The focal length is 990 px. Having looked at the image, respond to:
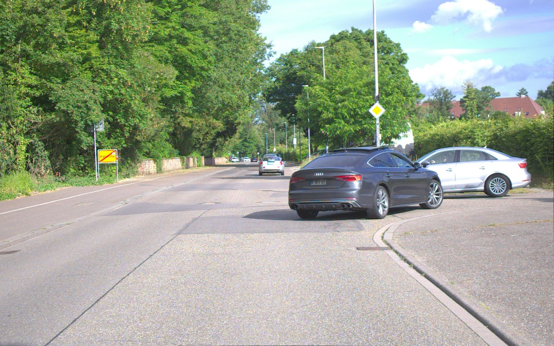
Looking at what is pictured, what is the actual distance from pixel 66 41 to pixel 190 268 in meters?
37.6

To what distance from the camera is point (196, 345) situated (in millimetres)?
7788

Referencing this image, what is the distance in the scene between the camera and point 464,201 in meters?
24.0

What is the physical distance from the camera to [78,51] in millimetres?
46878

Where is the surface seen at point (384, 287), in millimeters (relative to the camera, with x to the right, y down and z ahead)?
(1205, 1294, 10868)

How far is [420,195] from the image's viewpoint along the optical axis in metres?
20.8

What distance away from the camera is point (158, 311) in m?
9.30

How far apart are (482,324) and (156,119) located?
48.4 meters

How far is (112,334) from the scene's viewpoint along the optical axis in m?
8.21

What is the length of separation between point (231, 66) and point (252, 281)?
68049 millimetres

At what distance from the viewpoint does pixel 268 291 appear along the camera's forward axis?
418 inches

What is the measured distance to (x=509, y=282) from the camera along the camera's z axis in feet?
35.5

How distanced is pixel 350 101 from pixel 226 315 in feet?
141

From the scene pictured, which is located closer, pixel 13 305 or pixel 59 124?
pixel 13 305

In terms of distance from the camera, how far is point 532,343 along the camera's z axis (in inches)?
301

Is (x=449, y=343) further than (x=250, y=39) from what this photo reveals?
No

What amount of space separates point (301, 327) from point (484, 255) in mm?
5490

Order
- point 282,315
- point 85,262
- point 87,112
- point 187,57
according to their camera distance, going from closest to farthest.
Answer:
1. point 282,315
2. point 85,262
3. point 87,112
4. point 187,57

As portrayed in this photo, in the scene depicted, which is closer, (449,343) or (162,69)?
(449,343)

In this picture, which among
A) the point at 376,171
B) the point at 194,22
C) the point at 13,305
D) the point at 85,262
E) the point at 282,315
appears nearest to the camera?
the point at 282,315

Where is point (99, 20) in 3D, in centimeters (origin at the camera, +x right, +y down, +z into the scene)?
(-954, -804, 5359)

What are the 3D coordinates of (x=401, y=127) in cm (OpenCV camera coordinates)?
(670, -221, 5235)

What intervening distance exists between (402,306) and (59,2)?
41.2 m
